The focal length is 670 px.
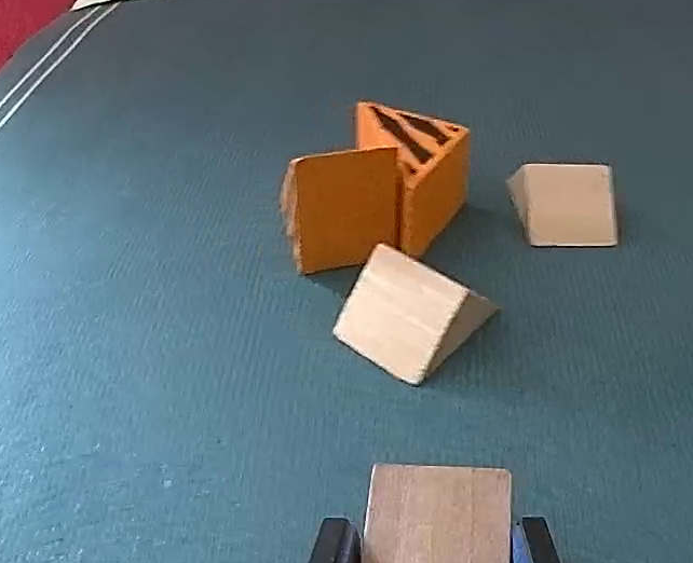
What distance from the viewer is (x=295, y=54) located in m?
0.333

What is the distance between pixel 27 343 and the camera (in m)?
0.188

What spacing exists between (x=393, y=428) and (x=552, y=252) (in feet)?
0.278

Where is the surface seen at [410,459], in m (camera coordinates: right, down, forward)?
(0.015, 0.041, 0.150)

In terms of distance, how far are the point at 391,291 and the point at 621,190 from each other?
11.3 centimetres

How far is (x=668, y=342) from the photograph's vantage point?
173 mm

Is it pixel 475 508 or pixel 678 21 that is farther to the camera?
pixel 678 21

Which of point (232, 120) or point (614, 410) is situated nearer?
point (614, 410)

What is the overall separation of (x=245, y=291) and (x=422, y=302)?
2.26 inches

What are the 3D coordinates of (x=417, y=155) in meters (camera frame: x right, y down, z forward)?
(0.020, -0.037, 0.194)

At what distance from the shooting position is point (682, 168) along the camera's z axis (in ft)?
0.801

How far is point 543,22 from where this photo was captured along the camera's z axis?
1.210ft

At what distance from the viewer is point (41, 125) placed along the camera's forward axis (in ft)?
0.977

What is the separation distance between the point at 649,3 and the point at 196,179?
0.350m

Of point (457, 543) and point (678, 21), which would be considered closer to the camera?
point (457, 543)

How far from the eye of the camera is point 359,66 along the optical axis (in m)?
0.318

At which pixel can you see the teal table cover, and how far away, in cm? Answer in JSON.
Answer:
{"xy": [3, 361], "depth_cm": 18.2}

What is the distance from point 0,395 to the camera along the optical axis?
173mm
